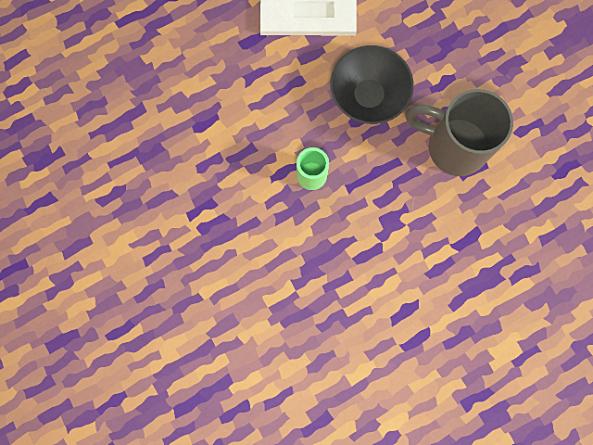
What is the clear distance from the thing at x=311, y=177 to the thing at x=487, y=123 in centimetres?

10

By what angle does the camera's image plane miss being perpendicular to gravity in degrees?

11

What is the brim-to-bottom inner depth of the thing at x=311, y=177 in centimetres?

5

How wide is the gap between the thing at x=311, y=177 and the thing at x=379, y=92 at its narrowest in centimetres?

5

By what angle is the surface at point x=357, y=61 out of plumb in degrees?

44

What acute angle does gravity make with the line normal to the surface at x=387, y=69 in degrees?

44

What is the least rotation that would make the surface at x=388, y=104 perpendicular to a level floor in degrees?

47

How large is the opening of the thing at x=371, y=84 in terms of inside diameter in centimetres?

9

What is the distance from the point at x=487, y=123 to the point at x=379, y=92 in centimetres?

13

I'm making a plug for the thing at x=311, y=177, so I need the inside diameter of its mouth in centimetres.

3

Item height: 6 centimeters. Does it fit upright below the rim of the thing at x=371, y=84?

Nope.

